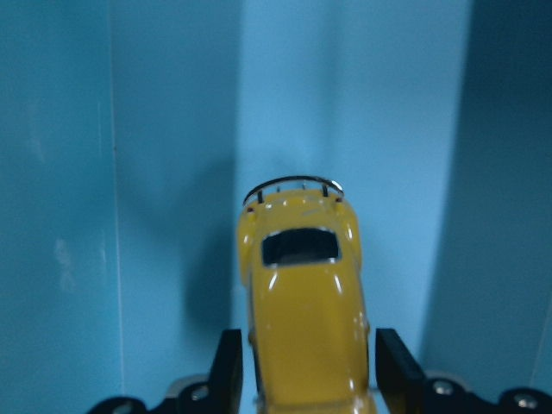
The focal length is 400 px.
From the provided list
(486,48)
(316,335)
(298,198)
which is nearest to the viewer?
(316,335)

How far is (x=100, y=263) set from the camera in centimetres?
19.8

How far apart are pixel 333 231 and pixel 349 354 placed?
0.127 ft

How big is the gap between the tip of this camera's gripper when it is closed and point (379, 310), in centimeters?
6.1

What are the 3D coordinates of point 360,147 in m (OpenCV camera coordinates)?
(0.039, -0.028, 0.187)

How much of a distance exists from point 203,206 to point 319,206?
80 mm

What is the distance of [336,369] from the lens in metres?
0.123

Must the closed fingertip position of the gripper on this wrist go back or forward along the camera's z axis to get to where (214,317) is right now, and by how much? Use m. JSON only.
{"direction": "forward", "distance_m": 0.054}

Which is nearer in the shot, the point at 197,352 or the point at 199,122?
the point at 199,122

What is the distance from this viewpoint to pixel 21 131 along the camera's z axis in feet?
0.455

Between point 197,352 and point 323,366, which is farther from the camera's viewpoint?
point 197,352

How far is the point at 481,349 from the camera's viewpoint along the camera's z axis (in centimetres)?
20.7

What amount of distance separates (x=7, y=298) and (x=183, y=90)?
111mm

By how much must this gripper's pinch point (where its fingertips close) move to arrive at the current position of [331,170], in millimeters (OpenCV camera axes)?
(14, -75, 31)

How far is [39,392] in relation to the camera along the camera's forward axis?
6.30 inches

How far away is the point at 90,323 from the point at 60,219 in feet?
0.193

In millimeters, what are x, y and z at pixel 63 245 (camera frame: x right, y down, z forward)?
(-90, 16, 168)

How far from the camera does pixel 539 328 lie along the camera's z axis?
20.1cm

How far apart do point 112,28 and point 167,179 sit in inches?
2.88

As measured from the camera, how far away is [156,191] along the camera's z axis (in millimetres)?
200

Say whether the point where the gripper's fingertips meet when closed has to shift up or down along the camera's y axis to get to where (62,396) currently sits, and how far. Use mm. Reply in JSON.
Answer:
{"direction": "down", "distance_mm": 26}

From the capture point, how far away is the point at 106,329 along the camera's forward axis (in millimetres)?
208

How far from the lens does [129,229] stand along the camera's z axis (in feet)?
0.676

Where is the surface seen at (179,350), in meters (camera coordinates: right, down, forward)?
(-0.054, 0.079, 0.220)

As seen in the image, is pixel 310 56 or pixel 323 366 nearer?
pixel 323 366

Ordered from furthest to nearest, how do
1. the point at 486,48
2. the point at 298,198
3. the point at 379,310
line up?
the point at 379,310 > the point at 486,48 > the point at 298,198

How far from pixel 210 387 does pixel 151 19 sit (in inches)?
6.16
